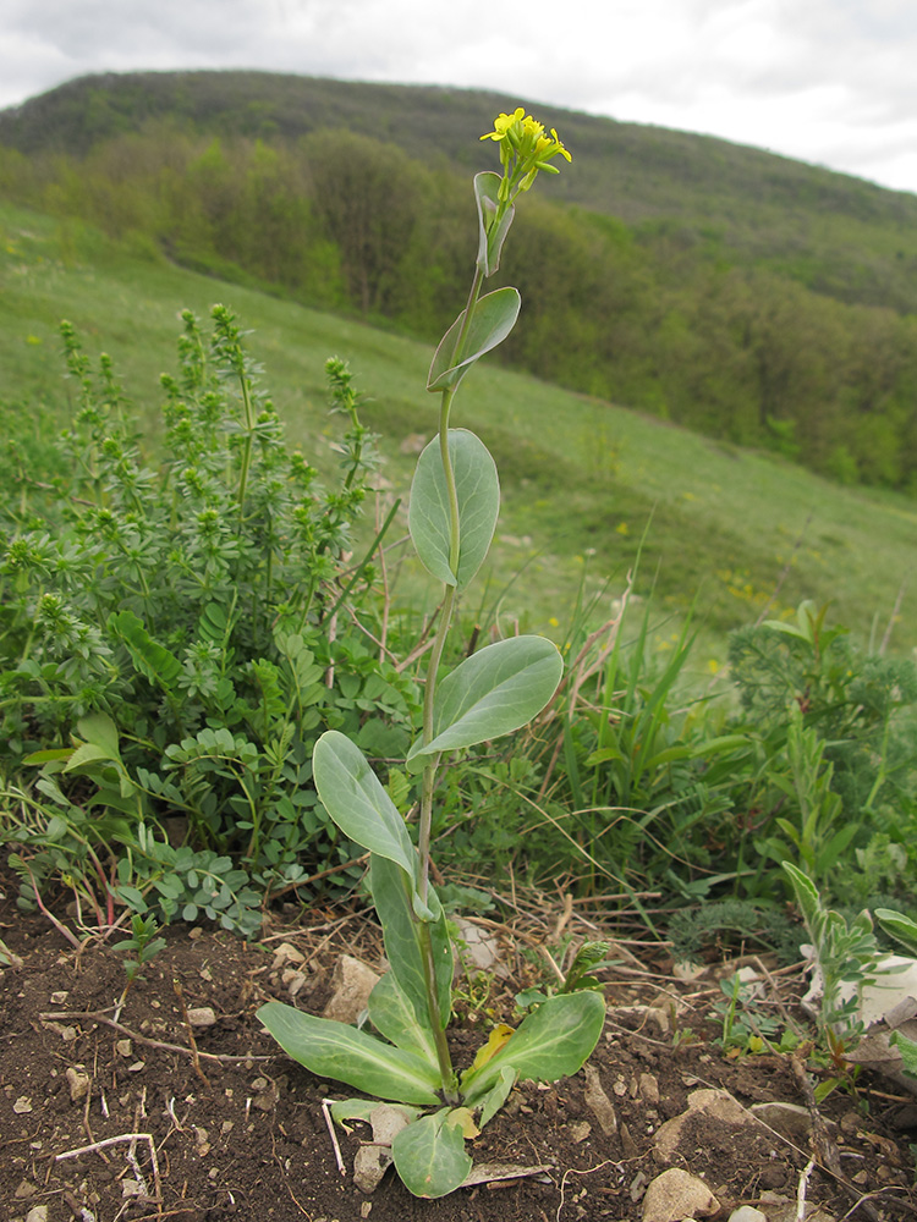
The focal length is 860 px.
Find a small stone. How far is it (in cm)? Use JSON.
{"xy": [709, 1112], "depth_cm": 27.8}
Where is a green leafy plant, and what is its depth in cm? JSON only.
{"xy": [441, 732], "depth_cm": 25.1}
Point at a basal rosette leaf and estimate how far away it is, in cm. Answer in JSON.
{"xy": [350, 1055], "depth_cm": 26.0}
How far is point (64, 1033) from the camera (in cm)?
26.5
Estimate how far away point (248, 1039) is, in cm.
28.1
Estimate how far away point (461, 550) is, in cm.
25.5
